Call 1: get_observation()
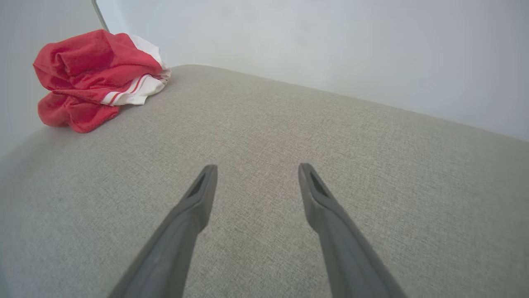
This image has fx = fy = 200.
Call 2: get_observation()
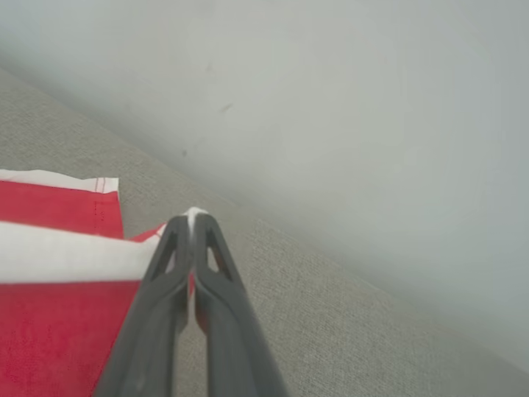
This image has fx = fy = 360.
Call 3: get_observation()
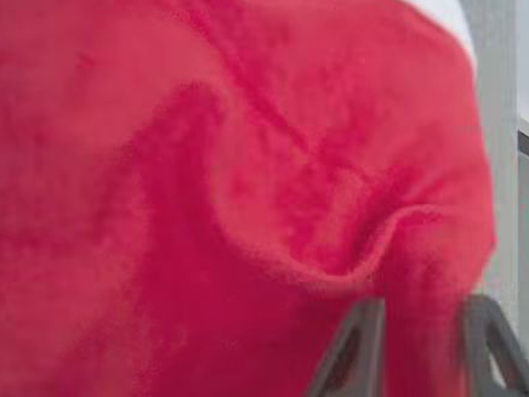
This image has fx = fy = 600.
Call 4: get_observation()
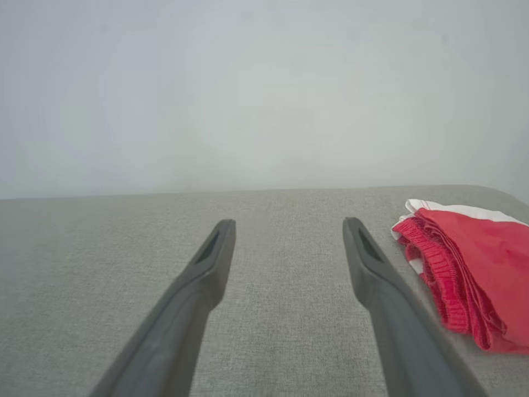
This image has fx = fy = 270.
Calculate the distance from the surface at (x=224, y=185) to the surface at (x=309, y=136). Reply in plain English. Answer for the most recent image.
They're about 215mm apart.
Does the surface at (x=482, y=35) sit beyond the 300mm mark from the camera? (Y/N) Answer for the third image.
N
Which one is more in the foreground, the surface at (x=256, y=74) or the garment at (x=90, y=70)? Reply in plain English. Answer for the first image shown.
The garment at (x=90, y=70), it seems.
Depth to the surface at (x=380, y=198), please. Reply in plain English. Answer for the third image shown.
Roughly 145mm from the viewpoint.
